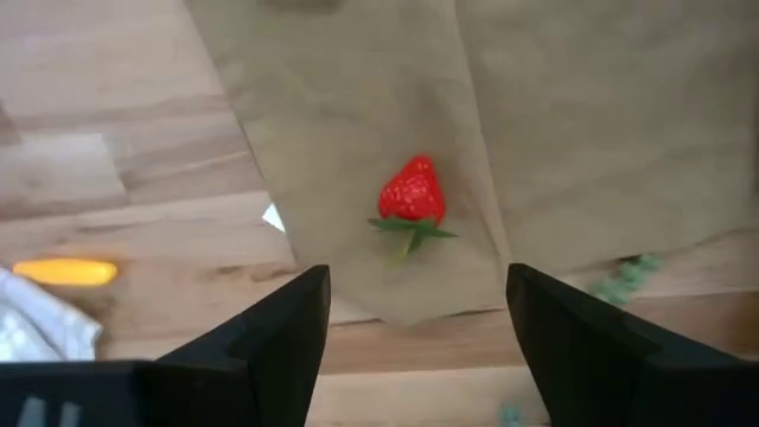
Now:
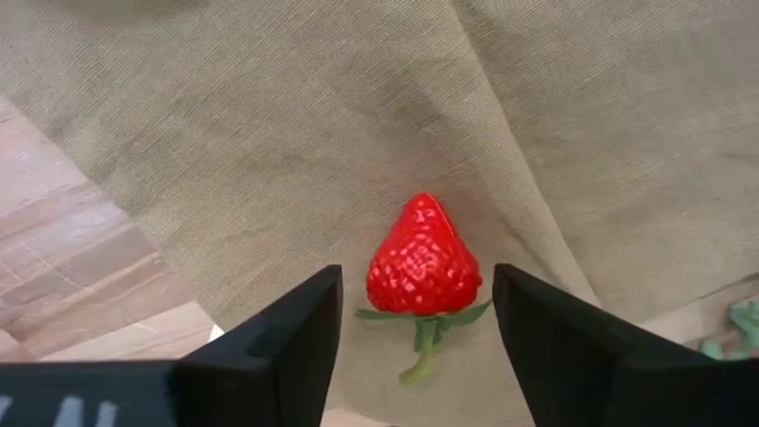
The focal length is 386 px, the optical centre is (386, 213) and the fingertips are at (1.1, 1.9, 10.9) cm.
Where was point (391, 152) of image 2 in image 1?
[411, 126]
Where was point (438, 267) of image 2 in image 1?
[424, 194]
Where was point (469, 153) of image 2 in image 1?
[455, 139]
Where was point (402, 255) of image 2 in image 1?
[406, 183]
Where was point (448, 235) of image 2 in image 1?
[433, 181]
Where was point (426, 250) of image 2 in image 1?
[420, 183]
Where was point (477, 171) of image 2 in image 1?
[457, 150]
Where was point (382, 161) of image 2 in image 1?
[405, 129]
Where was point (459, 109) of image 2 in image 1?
[455, 112]
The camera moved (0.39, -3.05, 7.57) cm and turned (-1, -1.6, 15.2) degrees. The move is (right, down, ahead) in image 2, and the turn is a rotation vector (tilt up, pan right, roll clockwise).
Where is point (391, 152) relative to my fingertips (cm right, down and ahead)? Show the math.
In image 1: (411, 126)
Lens distortion: small
With the camera's turn undone = (411, 126) rotated by (1, 1.6, -15.2) degrees = (397, 114)
Shift in y = 114 - 152 = -38 px
Pixels from centre = 114 - 213 = -99 px
Depth = (focal length × move down - pixels from centre × move ahead) / shift = (386 × (-3.05) - (-99) × 7.57) / (-38) = (-1177.3 - (-749.43)) / (-38) = -427.87 / (-38) = 11.3 cm
Right of the camera = (x - centre x) × depth / focal length = (391 - 386) × 11.3 / 386 = 0.1 cm
Down from the camera = (y - centre y) × depth / focal length = (152 - 213) × 11.3 / 386 = -1.8 cm
Offset = (right, down, depth) - fingertips = (0.1, -1.8, 11.3) - (1.1, 1.9, 10.9) = (-1.0, -3.7, 0.4) cm
Would the fingertips close on that exact spot? no
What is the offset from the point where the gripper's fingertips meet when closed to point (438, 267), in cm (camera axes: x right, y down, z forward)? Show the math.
In image 1: (424, 194)
Lens distortion: small
With the camera's turn undone = (424, 194) rotated by (1, 1.6, -15.2) degrees = (428, 176)
Shift in y = 176 - 267 = -91 px
Pixels from centre = 176 - 213 = -37 px
Depth = (focal length × move down - pixels from centre × move ahead) / shift = (386 × (-3.05) - (-37) × 7.57) / (-91) = (-1177.3 - (-280.09)) / (-91) = -897.21 / (-91) = 9.9 cm
Right of the camera = (x - centre x) × depth / focal length = (438 - 386) × 9.9 / 386 = 1.3 cm
Down from the camera = (y - centre y) × depth / focal length = (267 - 213) × 9.9 / 386 = 1.4 cm
Offset = (right, down, depth) - fingertips = (1.3, 1.4, 9.9) - (1.1, 1.9, 10.9) = (0.2, -0.5, -1.0) cm
Would the fingertips close on that exact spot? yes
